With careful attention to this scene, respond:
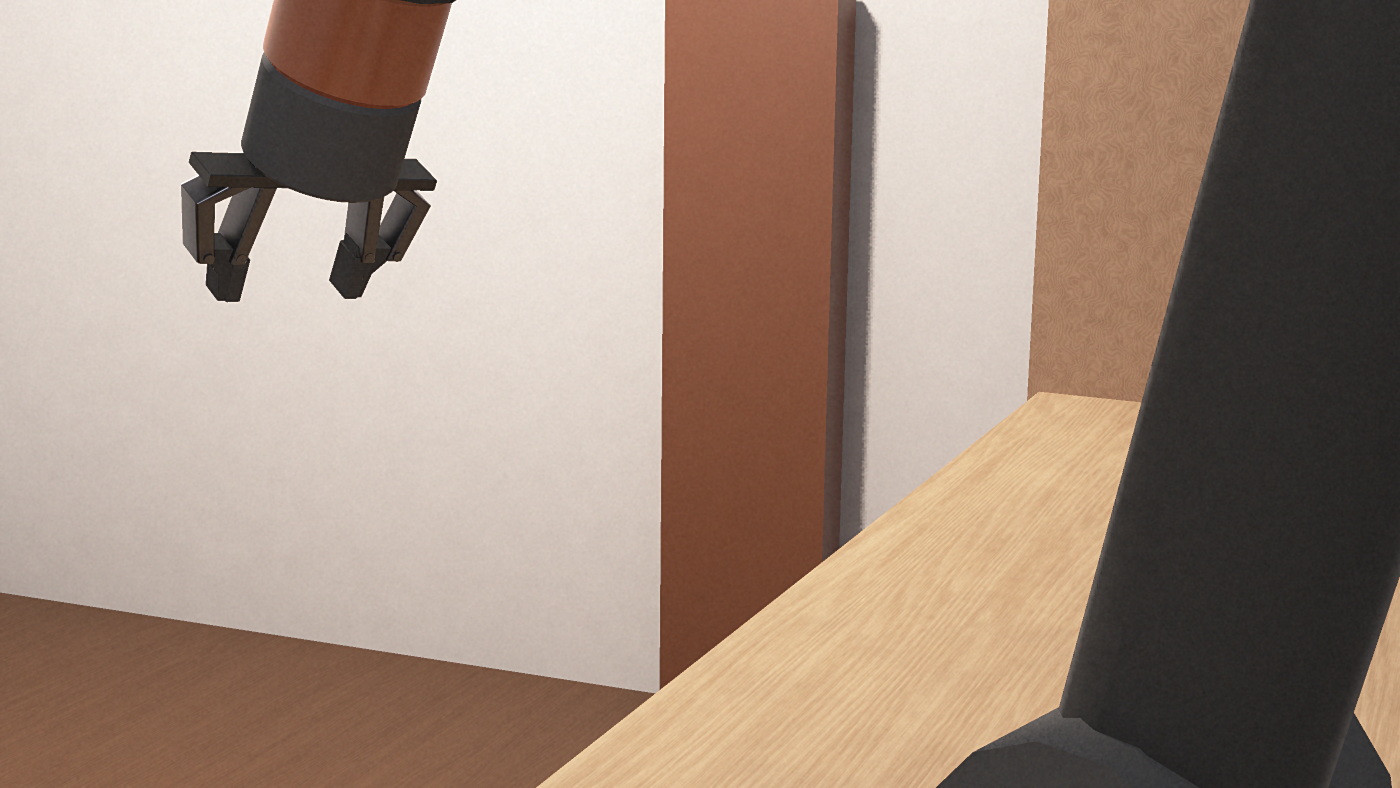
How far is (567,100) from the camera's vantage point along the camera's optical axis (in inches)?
125.72

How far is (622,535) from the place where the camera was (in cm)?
333.3

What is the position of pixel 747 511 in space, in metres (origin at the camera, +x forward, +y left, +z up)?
(3.131, -0.083, -0.204)

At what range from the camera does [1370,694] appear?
1.07 metres

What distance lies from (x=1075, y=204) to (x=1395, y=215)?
1.40 metres

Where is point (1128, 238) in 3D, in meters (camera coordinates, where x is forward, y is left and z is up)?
(1.798, -0.428, 0.155)

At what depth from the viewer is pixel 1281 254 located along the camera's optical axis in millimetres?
451

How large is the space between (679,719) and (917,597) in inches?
10.55

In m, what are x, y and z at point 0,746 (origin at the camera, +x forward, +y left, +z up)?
(3.107, 1.207, -0.608)

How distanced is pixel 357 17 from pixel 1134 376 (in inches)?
49.31

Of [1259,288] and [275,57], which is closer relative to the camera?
[1259,288]

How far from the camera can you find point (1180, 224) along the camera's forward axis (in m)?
1.77

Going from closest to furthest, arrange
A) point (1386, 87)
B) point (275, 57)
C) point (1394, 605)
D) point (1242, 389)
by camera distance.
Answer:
1. point (1386, 87)
2. point (1242, 389)
3. point (275, 57)
4. point (1394, 605)

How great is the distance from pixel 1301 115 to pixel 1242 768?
0.584 feet

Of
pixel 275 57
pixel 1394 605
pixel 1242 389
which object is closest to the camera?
pixel 1242 389

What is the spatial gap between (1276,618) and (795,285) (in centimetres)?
254.5

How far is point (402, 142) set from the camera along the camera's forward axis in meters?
0.77

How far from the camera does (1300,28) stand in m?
0.44

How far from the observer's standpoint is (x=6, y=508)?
382.9cm

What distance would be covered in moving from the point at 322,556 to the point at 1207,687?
3221mm

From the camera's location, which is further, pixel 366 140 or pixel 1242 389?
pixel 366 140

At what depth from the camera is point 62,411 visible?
372.5cm
